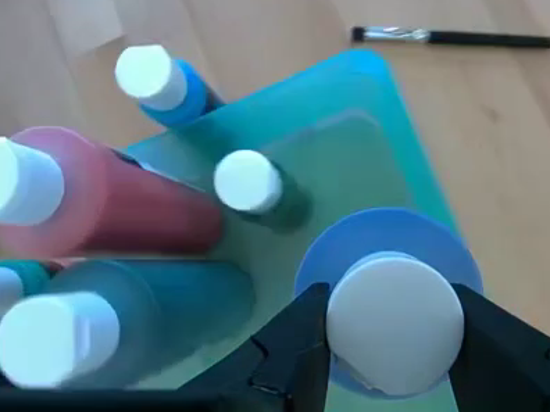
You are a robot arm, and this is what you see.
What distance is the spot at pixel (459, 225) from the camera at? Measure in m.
about 0.273 m
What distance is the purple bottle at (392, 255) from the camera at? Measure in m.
about 0.086 m
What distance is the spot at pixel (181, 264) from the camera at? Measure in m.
about 0.225 m
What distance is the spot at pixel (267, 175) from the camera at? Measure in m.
about 0.200 m
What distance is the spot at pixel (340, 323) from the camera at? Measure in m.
about 0.084 m
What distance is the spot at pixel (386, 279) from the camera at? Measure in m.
about 0.082 m
